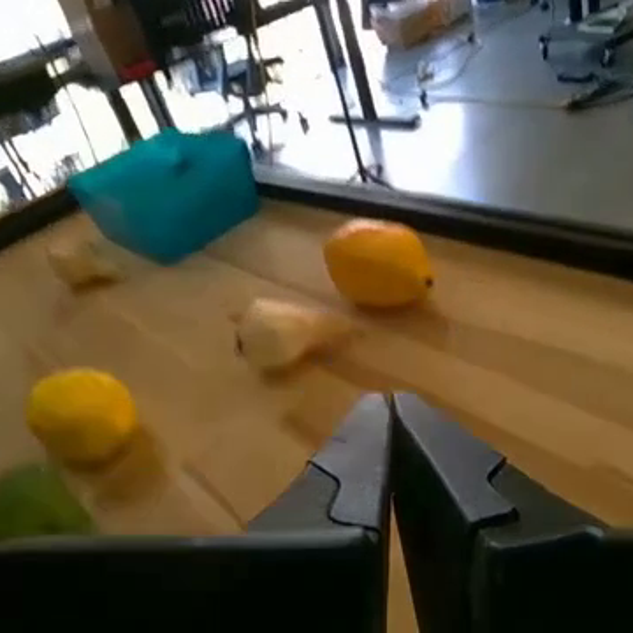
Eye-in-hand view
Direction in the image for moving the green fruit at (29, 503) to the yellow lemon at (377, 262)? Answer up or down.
up
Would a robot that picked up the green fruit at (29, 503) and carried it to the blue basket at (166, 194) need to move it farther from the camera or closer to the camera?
farther
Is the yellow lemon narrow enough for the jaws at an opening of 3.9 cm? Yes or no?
no
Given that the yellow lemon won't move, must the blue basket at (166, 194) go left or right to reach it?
right
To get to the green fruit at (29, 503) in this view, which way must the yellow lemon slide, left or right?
left
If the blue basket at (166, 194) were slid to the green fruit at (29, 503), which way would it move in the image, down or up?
down
